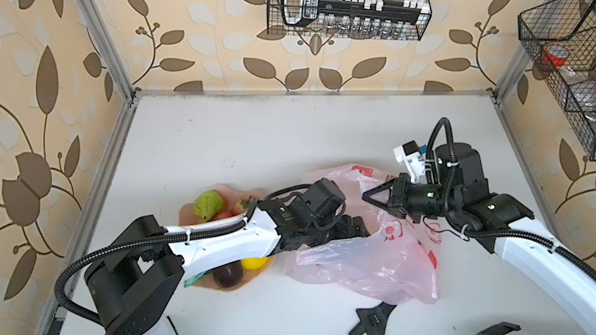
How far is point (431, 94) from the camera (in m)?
1.241
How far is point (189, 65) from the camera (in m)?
1.190
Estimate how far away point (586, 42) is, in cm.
86.4
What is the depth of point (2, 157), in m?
0.741
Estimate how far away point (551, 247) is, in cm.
50.9
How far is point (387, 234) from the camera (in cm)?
74.0
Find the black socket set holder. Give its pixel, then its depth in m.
(303, 3), 0.856 m
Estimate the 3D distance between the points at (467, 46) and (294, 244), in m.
0.824
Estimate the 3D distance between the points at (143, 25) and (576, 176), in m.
1.179
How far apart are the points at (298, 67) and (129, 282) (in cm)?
85.0
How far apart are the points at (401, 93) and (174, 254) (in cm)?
97.0
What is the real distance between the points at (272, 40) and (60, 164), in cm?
62.6
